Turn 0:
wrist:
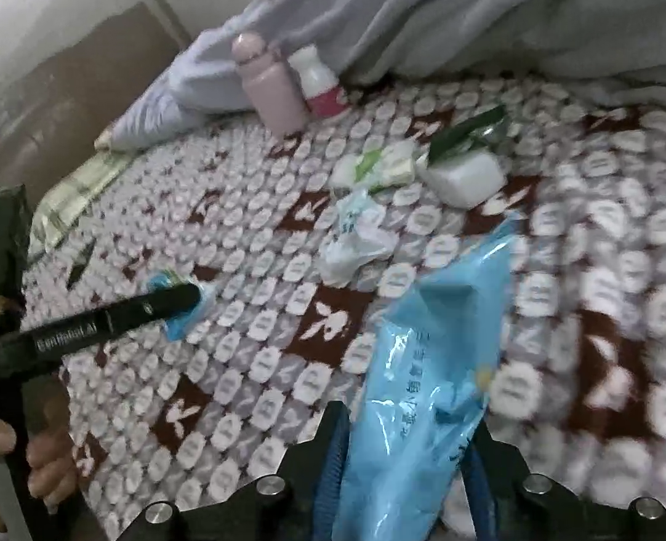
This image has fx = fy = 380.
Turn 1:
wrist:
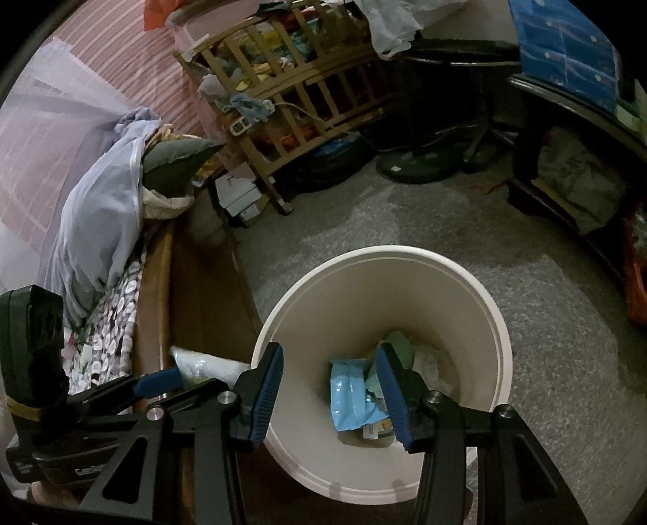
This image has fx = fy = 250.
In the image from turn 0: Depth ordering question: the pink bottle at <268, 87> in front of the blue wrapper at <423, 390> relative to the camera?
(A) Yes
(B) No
(B)
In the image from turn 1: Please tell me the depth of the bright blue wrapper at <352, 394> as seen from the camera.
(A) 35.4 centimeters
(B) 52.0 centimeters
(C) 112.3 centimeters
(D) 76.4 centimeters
(A)
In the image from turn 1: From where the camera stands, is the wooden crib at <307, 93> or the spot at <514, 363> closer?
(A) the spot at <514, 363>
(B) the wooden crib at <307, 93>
(A)
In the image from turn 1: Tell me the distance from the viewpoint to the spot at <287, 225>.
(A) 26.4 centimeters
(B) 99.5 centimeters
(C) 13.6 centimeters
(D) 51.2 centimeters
(B)
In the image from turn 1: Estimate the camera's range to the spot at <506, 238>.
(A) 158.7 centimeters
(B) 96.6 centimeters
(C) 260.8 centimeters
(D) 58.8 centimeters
(D)
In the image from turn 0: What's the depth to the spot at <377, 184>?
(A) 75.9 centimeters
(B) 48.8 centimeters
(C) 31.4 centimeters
(C)
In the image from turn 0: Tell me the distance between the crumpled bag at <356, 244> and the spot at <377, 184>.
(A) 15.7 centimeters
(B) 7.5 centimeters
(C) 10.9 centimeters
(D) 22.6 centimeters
(B)
